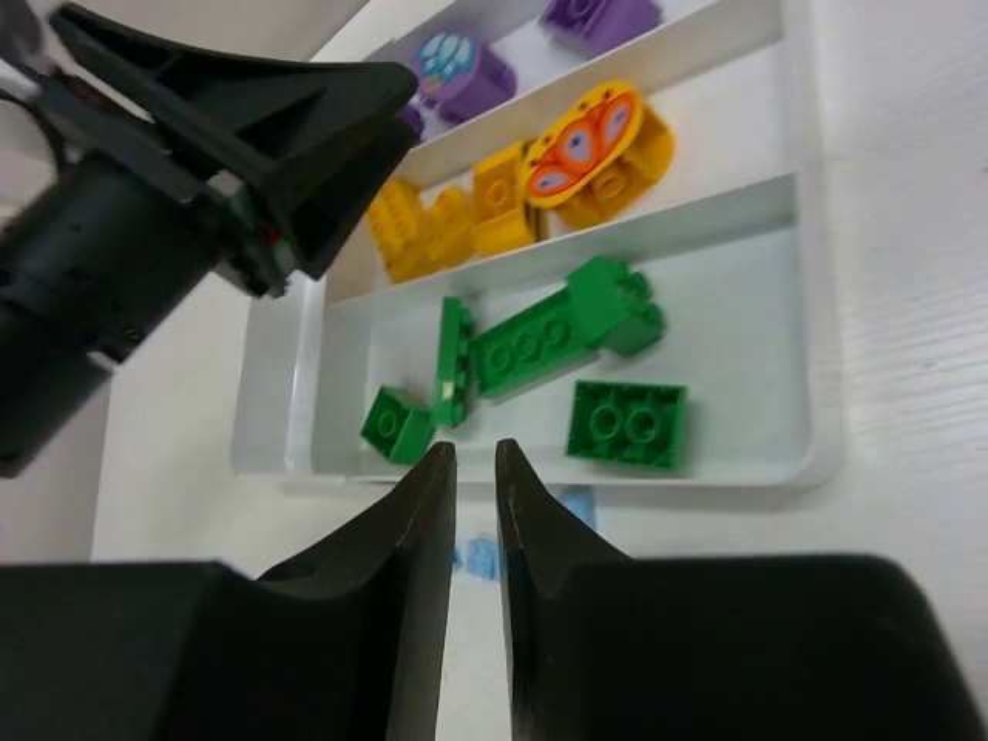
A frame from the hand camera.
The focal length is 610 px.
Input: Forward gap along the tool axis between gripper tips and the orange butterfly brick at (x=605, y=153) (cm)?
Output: 14.8 cm
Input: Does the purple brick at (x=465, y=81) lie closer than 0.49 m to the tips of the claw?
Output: Yes
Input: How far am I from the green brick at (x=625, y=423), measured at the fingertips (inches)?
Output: 4.0 in
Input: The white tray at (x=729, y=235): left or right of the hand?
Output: Right
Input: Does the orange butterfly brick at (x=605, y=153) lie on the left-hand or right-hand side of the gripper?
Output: Right
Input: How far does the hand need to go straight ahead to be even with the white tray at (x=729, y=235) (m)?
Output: 0.114 m
